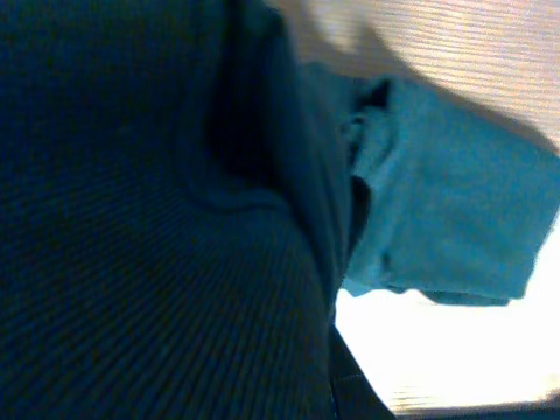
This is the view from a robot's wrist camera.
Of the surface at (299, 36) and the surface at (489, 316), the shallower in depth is the surface at (299, 36).
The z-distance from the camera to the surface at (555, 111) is 11 inches.
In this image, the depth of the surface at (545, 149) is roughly 10 inches.
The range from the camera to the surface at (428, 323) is 12 inches.
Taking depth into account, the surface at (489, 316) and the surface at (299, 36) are 11 inches apart.
